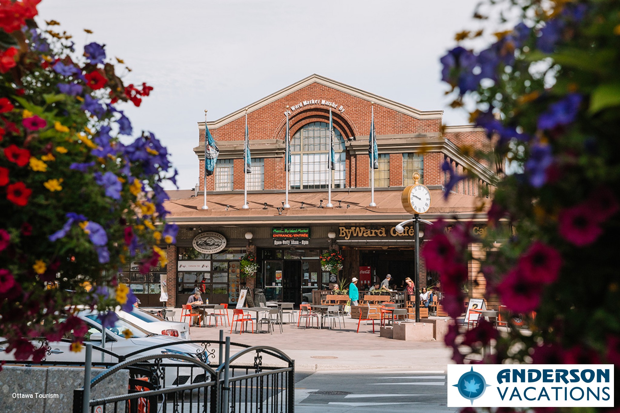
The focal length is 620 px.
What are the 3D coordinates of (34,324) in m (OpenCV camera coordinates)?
(-1.22, 0.52, 2.75)

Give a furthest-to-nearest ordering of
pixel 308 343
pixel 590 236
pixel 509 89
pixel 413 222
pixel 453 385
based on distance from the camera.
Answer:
pixel 413 222
pixel 308 343
pixel 453 385
pixel 509 89
pixel 590 236

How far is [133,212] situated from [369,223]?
91.4ft

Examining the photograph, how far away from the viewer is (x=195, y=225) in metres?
32.0

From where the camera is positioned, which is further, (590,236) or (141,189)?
(141,189)

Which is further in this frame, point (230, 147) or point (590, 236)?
point (230, 147)

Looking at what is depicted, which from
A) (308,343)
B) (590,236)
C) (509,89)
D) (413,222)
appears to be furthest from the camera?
(413,222)

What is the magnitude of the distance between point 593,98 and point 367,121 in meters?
33.4

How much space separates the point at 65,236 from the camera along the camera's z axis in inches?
91.6

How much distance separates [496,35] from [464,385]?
1.63 metres

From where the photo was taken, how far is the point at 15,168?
2.41m

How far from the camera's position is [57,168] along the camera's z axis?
245 cm

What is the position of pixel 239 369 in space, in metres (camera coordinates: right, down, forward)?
(-1.81, 4.21, 15.99)

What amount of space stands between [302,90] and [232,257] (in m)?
10.4

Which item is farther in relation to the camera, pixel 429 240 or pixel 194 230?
pixel 194 230

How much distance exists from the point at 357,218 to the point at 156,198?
26653 millimetres

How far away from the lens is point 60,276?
268 cm

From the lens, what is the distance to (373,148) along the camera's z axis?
103 feet

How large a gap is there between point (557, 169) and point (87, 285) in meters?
2.12

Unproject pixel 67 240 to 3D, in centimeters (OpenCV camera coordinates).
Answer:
(-90, 13, 231)

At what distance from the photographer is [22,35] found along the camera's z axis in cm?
263

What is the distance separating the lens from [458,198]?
31.1 m

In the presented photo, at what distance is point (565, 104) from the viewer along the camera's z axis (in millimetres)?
1237
